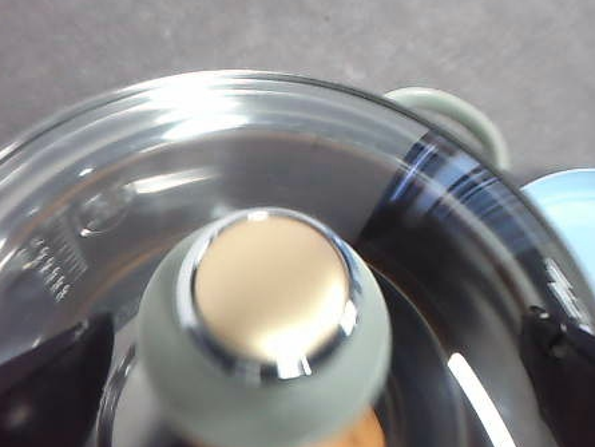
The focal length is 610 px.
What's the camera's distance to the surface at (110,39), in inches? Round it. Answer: 18 inches
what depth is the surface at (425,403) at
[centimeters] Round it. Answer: 27 centimeters
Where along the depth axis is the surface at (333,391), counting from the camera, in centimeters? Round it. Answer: 16 centimeters
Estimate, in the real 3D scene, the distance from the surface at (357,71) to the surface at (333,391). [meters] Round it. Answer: 0.34 meters
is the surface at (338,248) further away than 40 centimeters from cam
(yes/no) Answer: no
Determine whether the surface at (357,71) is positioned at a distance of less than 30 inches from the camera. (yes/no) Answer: yes
